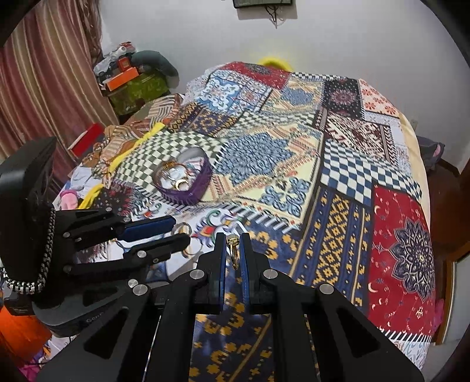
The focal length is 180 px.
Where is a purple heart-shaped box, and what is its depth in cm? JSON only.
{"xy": [191, 197], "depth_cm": 26.1}
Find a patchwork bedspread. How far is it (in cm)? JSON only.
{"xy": [319, 170], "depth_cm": 21.8}
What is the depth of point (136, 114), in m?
1.02
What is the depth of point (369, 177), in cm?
21.3
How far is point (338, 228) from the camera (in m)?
0.18
